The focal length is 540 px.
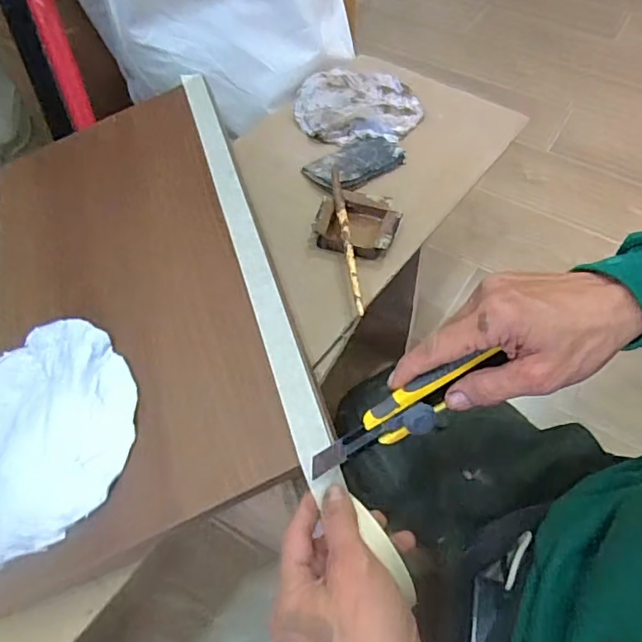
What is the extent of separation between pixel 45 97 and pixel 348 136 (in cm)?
39.7

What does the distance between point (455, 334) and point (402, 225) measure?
1.024ft

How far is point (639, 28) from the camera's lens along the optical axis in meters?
1.495

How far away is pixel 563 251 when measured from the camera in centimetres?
105.8

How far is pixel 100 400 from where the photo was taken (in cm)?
44.6

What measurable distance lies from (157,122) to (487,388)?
18.52 inches

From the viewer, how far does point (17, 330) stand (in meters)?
0.562

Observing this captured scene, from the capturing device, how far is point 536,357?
30.7cm

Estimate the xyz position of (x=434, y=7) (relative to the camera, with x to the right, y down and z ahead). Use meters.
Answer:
(0.351, -0.970, 1.550)

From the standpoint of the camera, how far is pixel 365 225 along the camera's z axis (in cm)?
63.1

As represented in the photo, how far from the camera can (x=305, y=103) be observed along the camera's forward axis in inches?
28.56

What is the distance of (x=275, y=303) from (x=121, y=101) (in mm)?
583

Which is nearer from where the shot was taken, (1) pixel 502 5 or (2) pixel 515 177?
(2) pixel 515 177

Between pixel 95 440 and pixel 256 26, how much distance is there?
554 mm

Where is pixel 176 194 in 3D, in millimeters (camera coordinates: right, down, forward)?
(-158, -145, 607)

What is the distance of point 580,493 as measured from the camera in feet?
1.374

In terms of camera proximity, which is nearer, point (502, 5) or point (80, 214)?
point (80, 214)

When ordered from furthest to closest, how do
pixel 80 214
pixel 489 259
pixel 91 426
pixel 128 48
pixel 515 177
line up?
pixel 515 177, pixel 489 259, pixel 128 48, pixel 80 214, pixel 91 426

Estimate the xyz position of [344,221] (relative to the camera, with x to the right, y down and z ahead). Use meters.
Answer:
(0.027, -0.110, 0.574)

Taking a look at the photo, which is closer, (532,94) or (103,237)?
(103,237)

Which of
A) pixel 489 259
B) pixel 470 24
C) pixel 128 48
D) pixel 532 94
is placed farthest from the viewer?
pixel 470 24

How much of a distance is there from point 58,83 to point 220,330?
0.393m

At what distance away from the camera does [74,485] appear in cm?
41.7
